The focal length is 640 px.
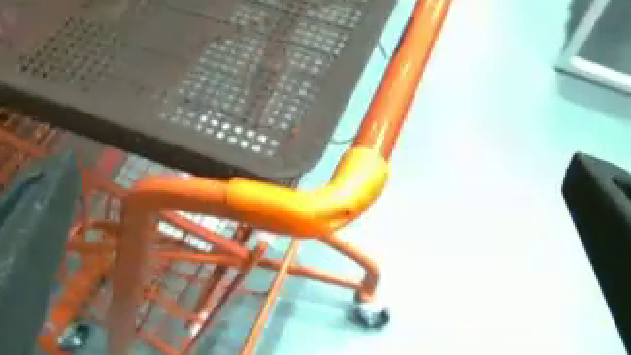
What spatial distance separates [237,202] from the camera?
37.7 cm

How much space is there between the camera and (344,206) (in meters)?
0.355

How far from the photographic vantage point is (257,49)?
587mm

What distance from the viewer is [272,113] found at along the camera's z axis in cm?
54.6

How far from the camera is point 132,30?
0.581 metres

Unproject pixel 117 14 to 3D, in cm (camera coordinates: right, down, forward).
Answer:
(-18.6, -15.3, 59.0)

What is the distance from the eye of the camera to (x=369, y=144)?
38.0cm

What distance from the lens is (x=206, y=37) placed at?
1.928ft

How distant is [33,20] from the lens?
0.570 m

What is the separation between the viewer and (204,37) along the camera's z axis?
1.927 ft
